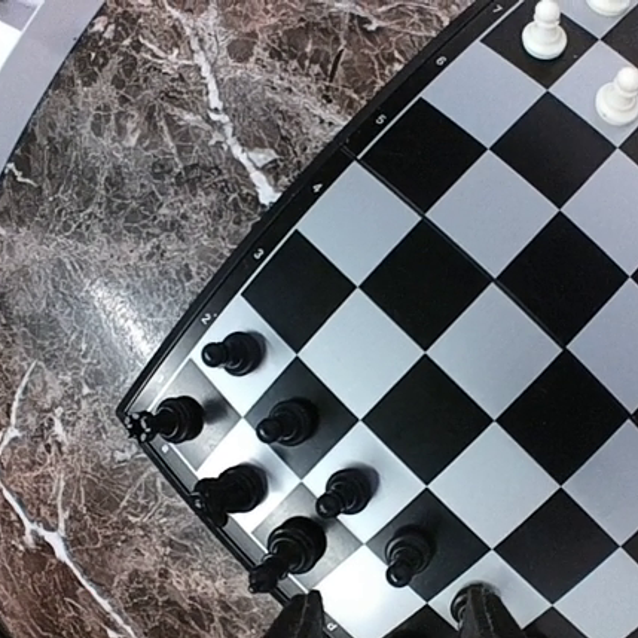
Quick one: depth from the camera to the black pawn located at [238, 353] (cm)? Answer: 17.0 cm
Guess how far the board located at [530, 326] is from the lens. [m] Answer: 0.159 m
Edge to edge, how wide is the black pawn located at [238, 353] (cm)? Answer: 1.4 cm
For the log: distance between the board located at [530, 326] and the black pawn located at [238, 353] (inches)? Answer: 3.8 in
